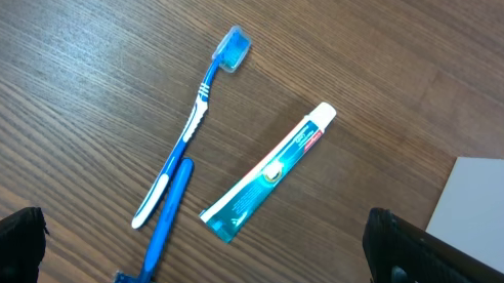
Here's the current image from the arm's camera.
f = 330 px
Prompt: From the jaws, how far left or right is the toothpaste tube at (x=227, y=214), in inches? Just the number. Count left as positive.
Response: -0.7

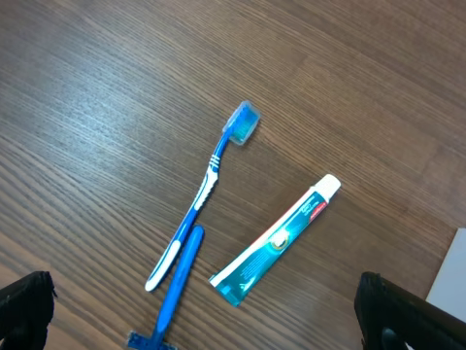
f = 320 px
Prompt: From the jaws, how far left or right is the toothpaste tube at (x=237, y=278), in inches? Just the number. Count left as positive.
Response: -1.1

